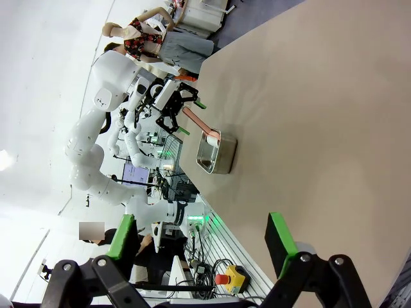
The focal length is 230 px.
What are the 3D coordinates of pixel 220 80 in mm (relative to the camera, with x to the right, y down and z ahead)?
(57, -307, 878)

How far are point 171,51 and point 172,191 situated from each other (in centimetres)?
140.8

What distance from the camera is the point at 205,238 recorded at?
110.3 centimetres

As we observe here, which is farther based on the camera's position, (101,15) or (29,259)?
(101,15)

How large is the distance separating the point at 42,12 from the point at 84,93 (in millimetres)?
2261

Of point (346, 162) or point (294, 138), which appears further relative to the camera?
point (294, 138)

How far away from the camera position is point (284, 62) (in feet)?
1.595

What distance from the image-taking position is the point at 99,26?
12.933 ft

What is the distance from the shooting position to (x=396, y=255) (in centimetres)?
18.9

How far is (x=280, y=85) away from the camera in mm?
492

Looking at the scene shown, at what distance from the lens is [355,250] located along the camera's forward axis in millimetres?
249

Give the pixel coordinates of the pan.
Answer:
(215,154)

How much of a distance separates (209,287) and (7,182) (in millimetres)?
4742

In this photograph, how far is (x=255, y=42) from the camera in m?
0.640

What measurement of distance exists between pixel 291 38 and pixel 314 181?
0.337 metres

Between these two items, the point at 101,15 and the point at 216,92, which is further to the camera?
the point at 101,15

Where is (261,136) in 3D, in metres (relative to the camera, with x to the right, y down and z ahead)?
(0.131, -0.051, 0.535)

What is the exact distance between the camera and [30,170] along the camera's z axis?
142.47 inches
